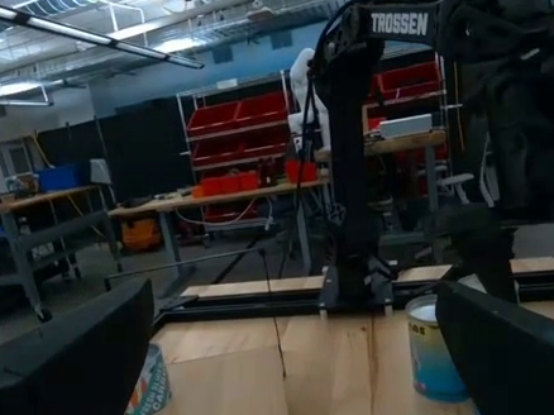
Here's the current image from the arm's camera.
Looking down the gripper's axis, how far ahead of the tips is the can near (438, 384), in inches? About 10.5 in.
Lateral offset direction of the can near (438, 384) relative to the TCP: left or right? Right.
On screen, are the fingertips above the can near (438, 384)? Yes.
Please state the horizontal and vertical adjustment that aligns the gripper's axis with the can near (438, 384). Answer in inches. Right 6.9 in, down 10.0 in.
